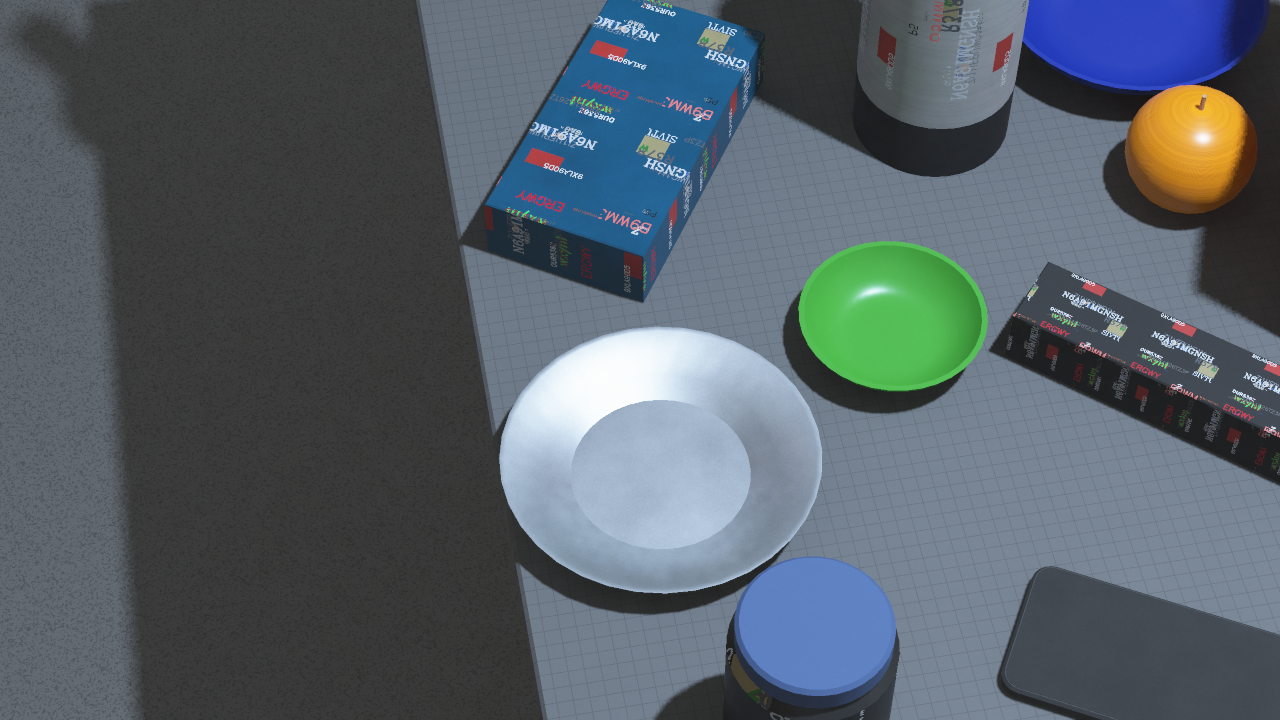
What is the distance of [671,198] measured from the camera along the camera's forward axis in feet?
4.450

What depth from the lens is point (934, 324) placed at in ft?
4.433

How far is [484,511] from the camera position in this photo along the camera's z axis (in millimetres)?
2137

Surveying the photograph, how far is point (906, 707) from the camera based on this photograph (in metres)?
1.219

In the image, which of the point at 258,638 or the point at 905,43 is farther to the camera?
the point at 258,638

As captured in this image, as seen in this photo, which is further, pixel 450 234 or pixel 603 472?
pixel 450 234

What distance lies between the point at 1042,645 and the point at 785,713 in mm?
174

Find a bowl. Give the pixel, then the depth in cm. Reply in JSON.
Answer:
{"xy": [893, 316], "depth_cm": 135.5}

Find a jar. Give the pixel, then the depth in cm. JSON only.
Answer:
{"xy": [811, 645], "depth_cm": 111.4}

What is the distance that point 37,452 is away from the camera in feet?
7.133

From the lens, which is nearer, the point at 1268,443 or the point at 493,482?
the point at 1268,443

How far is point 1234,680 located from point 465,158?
1.676ft

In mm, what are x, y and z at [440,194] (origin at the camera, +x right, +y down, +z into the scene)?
(-184, -152, 2345)

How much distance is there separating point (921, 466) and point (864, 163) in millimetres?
206

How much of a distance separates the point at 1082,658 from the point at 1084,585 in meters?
0.041

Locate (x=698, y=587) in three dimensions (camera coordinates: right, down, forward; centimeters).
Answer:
(2.8, 11.0, 123.6)

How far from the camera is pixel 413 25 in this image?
2.473 m

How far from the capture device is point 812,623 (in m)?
1.121

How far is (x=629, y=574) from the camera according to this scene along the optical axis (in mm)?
1245
